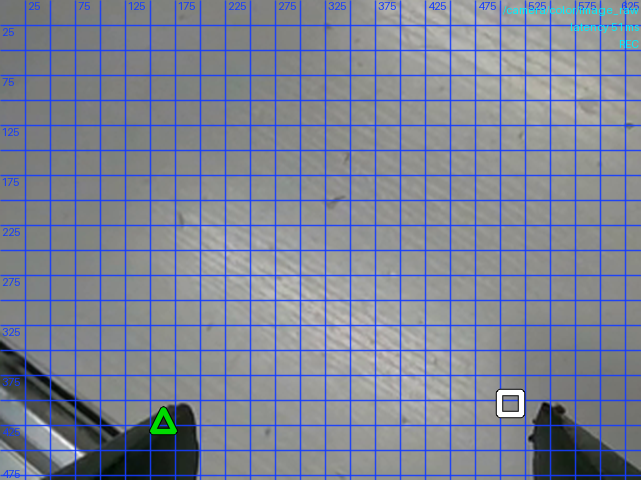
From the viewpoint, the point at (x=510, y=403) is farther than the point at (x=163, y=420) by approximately 10.4 centimetres.
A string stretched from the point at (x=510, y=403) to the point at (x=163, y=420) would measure 13.4 centimetres.
